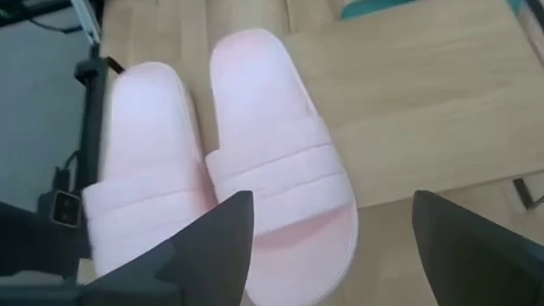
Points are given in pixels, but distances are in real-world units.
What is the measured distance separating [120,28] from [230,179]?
52.4 centimetres

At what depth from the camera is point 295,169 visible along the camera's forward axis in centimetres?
27.1

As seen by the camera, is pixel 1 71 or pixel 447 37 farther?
pixel 1 71

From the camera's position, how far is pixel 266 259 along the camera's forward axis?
284 millimetres

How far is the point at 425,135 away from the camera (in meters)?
0.315

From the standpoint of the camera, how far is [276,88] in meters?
0.323

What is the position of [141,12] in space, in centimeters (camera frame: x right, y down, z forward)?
(-23.4, -25.4, 68.2)

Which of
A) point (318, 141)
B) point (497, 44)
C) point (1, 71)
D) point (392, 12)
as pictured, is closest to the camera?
point (318, 141)

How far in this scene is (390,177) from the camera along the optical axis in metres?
0.308

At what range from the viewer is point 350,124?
1.102 feet

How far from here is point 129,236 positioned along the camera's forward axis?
0.283m

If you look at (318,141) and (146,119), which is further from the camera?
(146,119)

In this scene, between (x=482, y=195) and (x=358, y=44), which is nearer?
(x=358, y=44)

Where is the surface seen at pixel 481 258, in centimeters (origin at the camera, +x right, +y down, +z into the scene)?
(4.2, 2.1, 7.2)

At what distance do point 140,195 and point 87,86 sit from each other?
43.9 cm

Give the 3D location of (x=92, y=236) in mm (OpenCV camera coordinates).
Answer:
(-134, 62, 294)

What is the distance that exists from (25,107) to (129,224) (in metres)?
1.939

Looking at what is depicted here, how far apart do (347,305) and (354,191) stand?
0.547 feet

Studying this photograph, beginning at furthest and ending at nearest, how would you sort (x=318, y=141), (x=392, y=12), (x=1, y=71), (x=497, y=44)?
(x=1, y=71)
(x=392, y=12)
(x=497, y=44)
(x=318, y=141)

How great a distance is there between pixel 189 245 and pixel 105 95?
1.211ft

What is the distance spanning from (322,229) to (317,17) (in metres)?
0.402

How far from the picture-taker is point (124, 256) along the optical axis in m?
0.282

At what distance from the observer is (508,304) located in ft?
0.211
